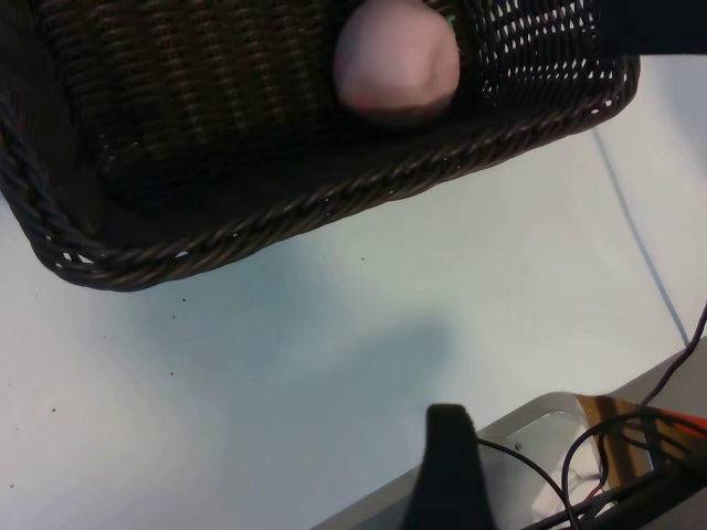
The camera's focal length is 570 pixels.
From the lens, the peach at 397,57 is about 300mm away.
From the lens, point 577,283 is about 414mm away.
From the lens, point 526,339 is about 397mm away.
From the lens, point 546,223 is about 404mm away.
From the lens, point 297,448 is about 335mm away.
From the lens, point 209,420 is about 317mm away.
